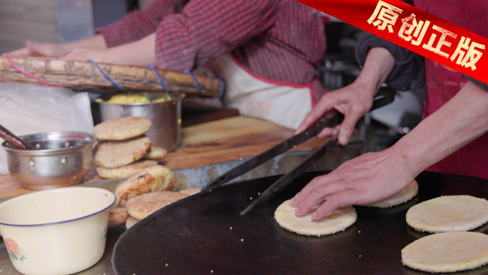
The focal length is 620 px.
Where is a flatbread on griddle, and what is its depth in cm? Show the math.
Pixel: (312, 226)
Endpoints: (275, 218), (355, 221)
Size in pixels = √((355 - 275)² + (221 - 218)²) = 80 px
Actual size ≈ 12.3 cm
Depth = focal length · actual size / size in pixels = 620 · 12.3 / 80 = 95.3 cm
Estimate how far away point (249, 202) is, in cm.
101.4
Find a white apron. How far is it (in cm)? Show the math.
Pixel: (262, 94)
Endpoints: (208, 68), (307, 113)
Size in pixels = √((307 - 208)² + (113 - 68)²) = 109 px
Actual size ≈ 28.4 cm
Depth = focal length · actual size / size in pixels = 620 · 28.4 / 109 = 161.5 cm
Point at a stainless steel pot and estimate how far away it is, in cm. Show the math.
Pixel: (154, 113)
Endpoints: (99, 102), (180, 126)
Size in pixels = √((180 - 99)² + (126 - 102)²) = 84 px
Actual size ≈ 17.7 cm
Depth = focal length · actual size / size in pixels = 620 · 17.7 / 84 = 130.6 cm
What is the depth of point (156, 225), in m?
0.93
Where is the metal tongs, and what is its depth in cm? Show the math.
Pixel: (289, 144)
Endpoints: (202, 191), (394, 91)
Size in pixels = √((394 - 202)² + (191 - 91)²) = 216 px
Actual size ≈ 37.6 cm
Depth = focal length · actual size / size in pixels = 620 · 37.6 / 216 = 107.9 cm
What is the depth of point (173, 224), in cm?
93.2
